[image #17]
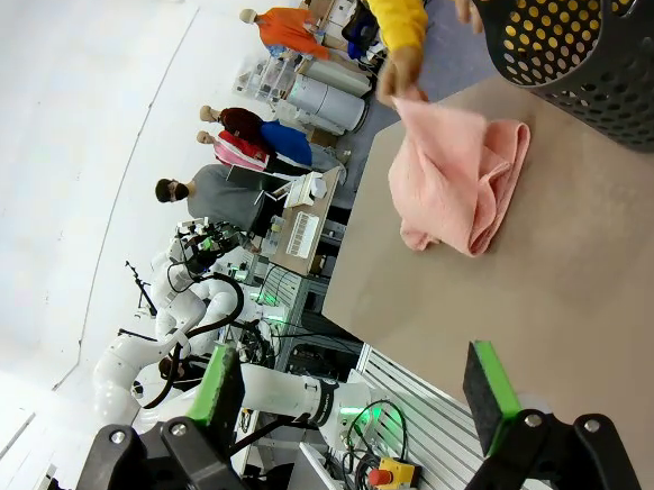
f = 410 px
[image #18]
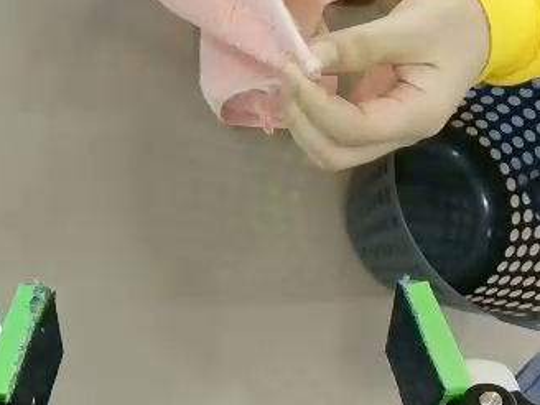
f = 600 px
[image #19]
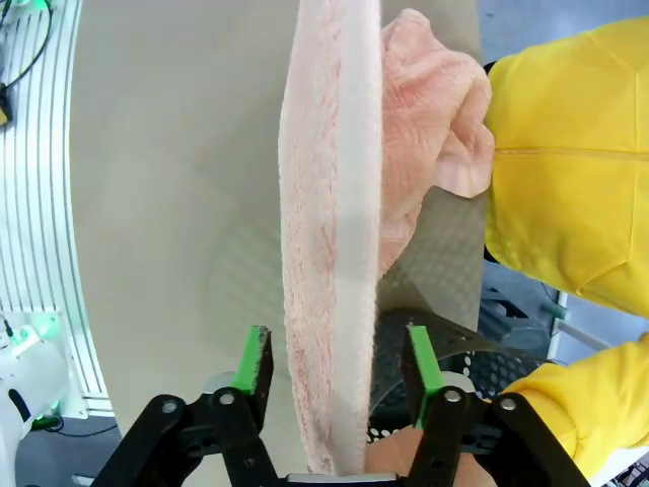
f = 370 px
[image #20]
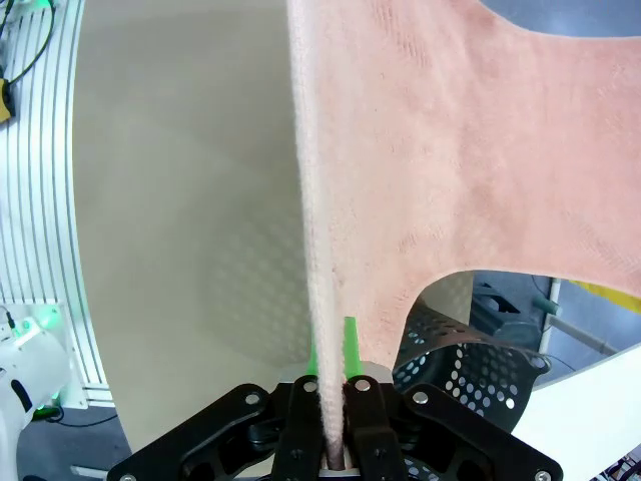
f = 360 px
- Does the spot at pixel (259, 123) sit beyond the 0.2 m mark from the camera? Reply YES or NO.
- YES
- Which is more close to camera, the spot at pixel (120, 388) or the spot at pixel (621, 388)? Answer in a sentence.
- Checking the spot at pixel (120, 388) against the spot at pixel (621, 388), the one with less depth is the spot at pixel (120, 388).
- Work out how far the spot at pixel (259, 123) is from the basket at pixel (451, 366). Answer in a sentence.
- A string stretched from the spot at pixel (259, 123) to the basket at pixel (451, 366) would measure 0.47 m.
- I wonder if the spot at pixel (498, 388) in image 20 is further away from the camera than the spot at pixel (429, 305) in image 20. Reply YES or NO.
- NO
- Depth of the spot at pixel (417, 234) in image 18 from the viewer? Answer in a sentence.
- The depth at the spot at pixel (417, 234) in image 18 is 0.68 m.
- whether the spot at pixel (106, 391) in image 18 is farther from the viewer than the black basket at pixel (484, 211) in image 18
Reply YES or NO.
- NO
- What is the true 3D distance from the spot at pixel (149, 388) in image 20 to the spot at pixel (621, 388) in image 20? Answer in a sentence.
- From the spot at pixel (149, 388) in image 20 to the spot at pixel (621, 388) in image 20 it is 1.20 m.
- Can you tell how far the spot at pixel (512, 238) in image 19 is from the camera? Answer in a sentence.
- Seen from the camera, the spot at pixel (512, 238) in image 19 lies at a depth of 0.50 m.
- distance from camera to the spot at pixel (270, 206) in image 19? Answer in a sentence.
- The spot at pixel (270, 206) in image 19 sits 0.47 m from the camera.
